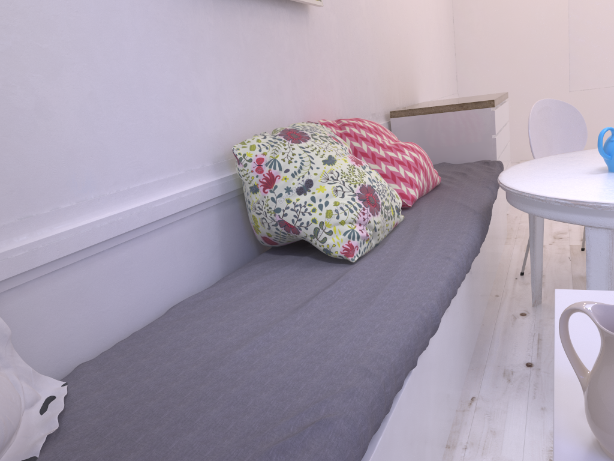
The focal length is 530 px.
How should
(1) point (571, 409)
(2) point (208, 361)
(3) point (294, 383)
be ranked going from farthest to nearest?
1. (2) point (208, 361)
2. (3) point (294, 383)
3. (1) point (571, 409)

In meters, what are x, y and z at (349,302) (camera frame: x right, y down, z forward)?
(0.11, 0.18, 1.36)

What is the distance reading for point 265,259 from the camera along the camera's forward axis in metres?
1.83

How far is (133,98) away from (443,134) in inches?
93.8

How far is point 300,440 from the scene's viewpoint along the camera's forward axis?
829mm

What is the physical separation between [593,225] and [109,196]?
1308 millimetres

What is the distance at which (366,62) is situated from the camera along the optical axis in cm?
321

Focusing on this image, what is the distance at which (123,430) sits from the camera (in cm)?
93

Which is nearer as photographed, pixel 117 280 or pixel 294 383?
pixel 294 383

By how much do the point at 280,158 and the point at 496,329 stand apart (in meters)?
1.14

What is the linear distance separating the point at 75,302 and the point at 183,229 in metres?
0.44

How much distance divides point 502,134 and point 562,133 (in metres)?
1.00

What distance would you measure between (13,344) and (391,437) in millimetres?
803

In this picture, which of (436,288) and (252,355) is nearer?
(252,355)

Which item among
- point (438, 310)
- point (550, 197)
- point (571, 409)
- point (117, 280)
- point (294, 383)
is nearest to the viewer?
point (571, 409)

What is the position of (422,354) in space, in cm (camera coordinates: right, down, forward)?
(27, 29, 126)

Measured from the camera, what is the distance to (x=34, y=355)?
1166mm

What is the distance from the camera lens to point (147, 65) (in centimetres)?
150

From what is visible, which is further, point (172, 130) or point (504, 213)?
point (504, 213)

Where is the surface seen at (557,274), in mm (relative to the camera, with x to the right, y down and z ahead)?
(1241, 216, 2636)

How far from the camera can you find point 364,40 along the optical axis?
320cm

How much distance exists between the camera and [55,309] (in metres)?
1.21

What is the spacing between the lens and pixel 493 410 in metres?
1.64
